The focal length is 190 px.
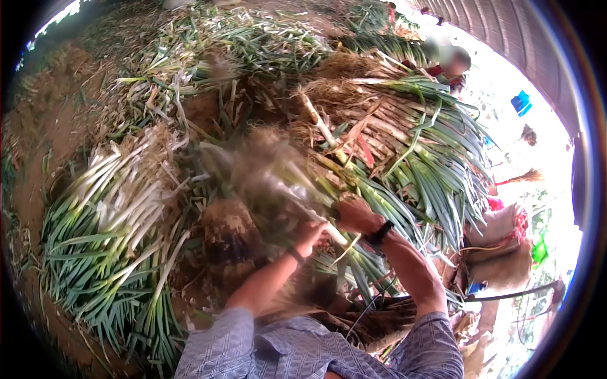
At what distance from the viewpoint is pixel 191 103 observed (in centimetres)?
99.1

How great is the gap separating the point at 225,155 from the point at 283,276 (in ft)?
2.044

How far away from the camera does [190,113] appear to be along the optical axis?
975mm

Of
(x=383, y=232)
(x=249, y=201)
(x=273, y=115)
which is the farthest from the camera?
(x=273, y=115)

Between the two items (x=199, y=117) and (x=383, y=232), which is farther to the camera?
(x=199, y=117)

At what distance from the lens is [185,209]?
0.749 metres

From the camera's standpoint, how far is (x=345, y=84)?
0.643 meters

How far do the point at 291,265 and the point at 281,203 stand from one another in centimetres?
40.0

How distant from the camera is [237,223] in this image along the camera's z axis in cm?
38.9

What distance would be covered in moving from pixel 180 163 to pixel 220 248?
25.07 inches

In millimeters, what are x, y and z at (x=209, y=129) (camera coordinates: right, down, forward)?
(-427, -277, 931)

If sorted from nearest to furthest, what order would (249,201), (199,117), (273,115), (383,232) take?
1. (383,232)
2. (249,201)
3. (199,117)
4. (273,115)

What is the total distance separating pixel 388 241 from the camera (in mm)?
359

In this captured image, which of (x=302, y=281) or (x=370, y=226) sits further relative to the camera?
(x=302, y=281)

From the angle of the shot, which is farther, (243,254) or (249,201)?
(249,201)

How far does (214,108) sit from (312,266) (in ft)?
3.312

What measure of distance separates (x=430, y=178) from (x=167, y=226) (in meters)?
1.065

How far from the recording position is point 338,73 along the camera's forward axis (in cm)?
74.7

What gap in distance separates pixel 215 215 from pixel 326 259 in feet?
2.046

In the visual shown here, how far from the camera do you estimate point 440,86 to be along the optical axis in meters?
0.626

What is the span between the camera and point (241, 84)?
1109 millimetres

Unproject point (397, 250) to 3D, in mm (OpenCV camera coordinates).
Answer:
(222, 142, 341)

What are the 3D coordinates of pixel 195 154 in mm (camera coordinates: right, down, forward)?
(-451, -128, 830)
